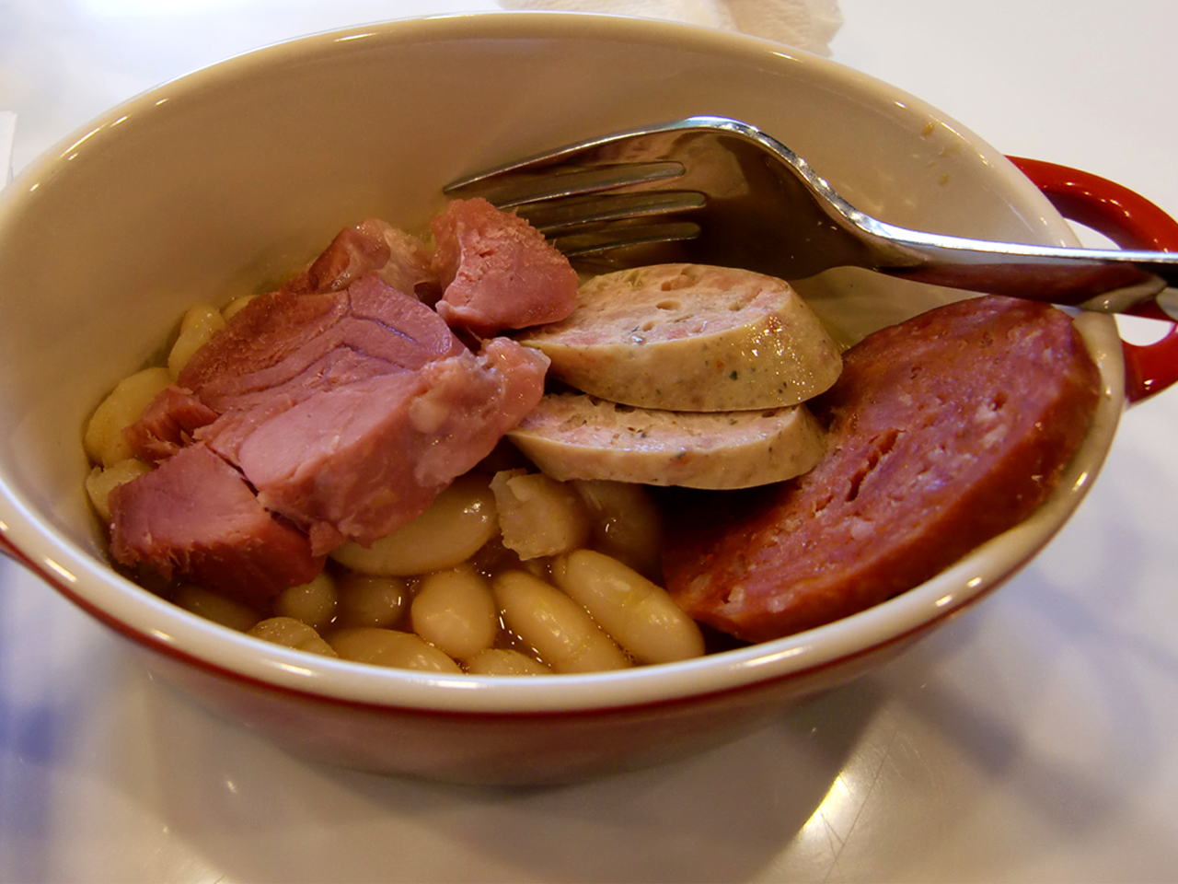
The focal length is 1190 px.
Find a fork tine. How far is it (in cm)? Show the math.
Pixel: (563, 183)
Edge pixels: (445, 192), (681, 168)
Size in pixels = √((681 - 445)² + (192 - 168)²) = 237 px
True size ≈ 3.7 cm
Distance from the camera = focal length × true size / size in pixels = 1190 × 3.7 / 237 = 18.6 cm
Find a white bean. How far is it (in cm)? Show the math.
Pixel: (432, 534)
Edge pixels: (354, 569), (493, 504)
Size in pixels = √((493 - 354)² + (569 - 504)²) = 153 px
True size ≈ 2.0 cm
Distance from the camera = focal length × true size / size in pixels = 1190 × 2.0 / 153 = 15.6 cm
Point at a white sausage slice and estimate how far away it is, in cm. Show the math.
Pixel: (692, 340)
Edge pixels: (525, 332), (837, 349)
Size in pixels = √((837 - 525)² + (349 - 332)²) = 312 px
True size ≈ 4.2 cm
Distance from the camera = focal length × true size / size in pixels = 1190 × 4.2 / 312 = 16.0 cm
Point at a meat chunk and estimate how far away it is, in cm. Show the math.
Pixel: (898, 471)
Edge pixels: (693, 615), (1078, 336)
Size in pixels = √((1078 - 693)² + (615 - 336)²) = 475 px
True size ≈ 5.8 cm
Distance from the camera = focal length × true size / size in pixels = 1190 × 5.8 / 475 = 14.5 cm
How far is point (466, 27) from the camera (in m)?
0.17
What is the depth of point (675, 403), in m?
0.16
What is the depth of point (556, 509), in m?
0.16
